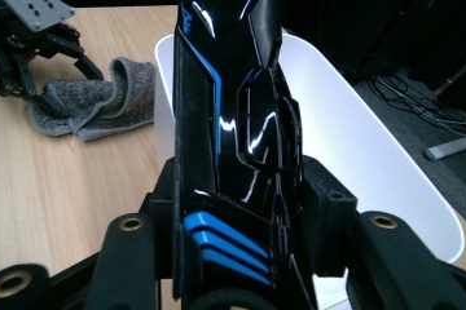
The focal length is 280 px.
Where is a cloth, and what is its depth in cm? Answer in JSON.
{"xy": [104, 107], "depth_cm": 33.7}
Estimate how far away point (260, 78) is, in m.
0.079
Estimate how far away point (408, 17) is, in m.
1.521
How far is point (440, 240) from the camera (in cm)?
22.0
